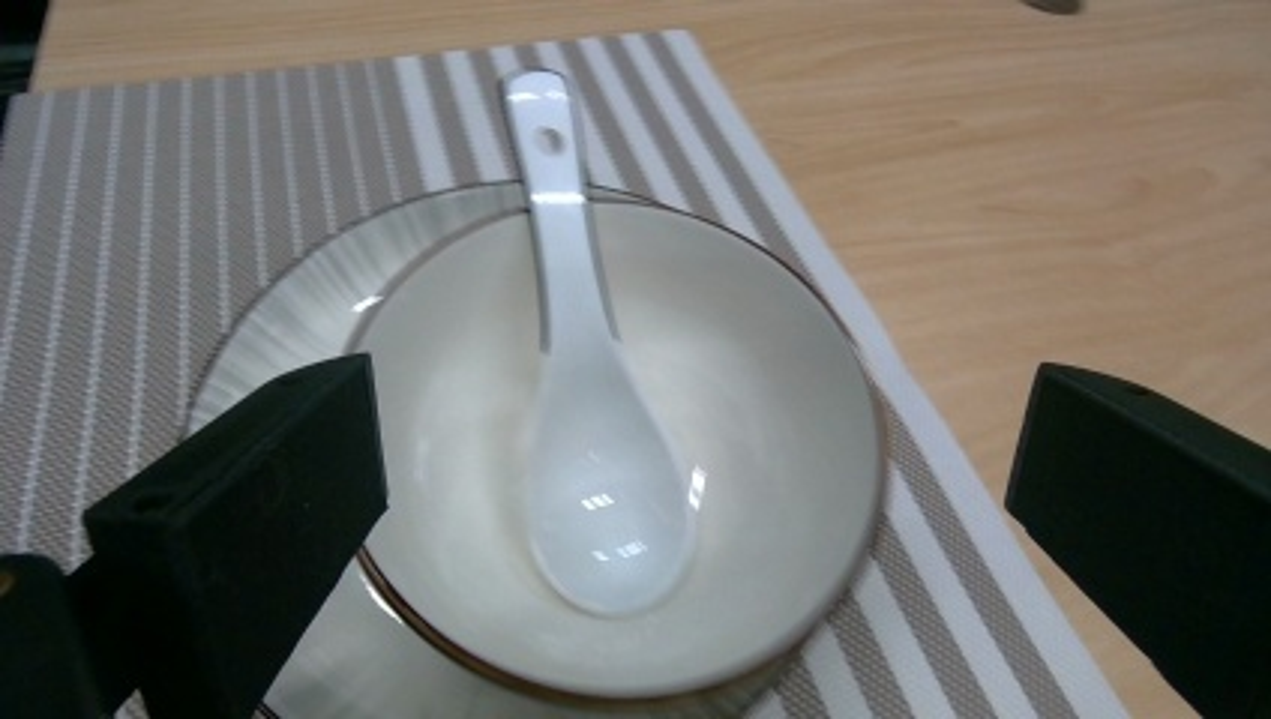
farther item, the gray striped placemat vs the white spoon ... The gray striped placemat
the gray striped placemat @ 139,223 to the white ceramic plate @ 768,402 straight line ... 9.5 inches
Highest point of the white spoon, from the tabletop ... 3.7 inches
